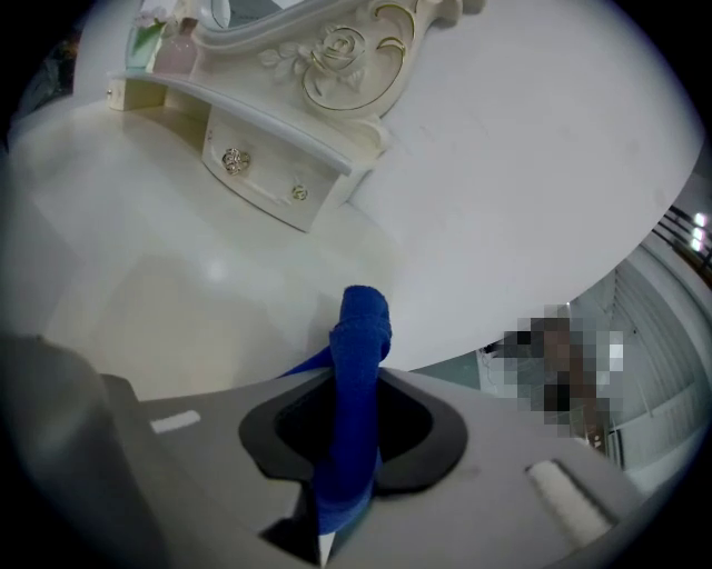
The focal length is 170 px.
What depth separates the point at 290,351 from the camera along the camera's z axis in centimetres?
11.0

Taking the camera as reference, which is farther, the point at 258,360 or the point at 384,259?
the point at 384,259

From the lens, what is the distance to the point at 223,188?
0.457 feet

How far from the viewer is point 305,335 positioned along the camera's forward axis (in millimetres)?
122

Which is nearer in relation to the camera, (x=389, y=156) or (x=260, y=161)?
(x=260, y=161)

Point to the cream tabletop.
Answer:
[146, 290]

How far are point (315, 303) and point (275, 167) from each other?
0.409ft

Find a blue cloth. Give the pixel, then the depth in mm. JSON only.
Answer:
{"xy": [358, 388], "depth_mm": 78}

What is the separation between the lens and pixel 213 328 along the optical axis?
0.285ft

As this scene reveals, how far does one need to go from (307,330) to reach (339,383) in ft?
0.180

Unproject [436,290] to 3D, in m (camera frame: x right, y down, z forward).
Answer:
(0.156, 0.013, 0.312)

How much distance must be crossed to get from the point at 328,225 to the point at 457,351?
19.81 inches

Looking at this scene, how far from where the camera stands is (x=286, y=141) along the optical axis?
0.104m

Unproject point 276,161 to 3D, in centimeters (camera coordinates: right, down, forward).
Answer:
(-6.8, -10.4, 11.6)

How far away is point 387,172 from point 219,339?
250mm

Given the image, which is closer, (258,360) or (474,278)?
(258,360)

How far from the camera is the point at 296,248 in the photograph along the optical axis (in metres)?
0.161

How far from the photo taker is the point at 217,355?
0.267 ft

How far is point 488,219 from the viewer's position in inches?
7.98
